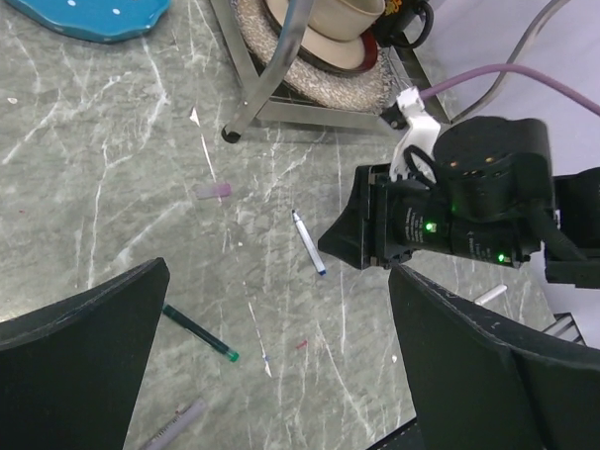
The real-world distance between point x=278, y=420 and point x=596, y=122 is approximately 71.9 centimeters.
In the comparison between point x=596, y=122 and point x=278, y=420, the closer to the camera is point x=278, y=420.
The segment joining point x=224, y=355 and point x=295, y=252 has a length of 14.8 centimeters.
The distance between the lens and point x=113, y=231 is 36.2 centimeters.
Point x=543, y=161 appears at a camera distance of 23.8 centimeters.
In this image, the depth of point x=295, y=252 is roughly 46.5 centimeters.
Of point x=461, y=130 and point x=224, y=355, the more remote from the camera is point x=224, y=355.
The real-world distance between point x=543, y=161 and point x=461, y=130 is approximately 5.8 centimeters.
